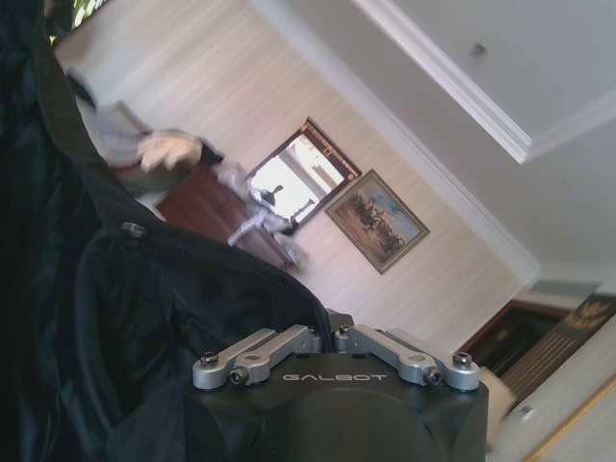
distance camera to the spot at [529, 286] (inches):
134.2
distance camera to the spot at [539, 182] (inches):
102.1
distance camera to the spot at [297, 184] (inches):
142.1
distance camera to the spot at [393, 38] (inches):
107.0
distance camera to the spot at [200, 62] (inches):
150.1
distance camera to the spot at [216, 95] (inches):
148.6
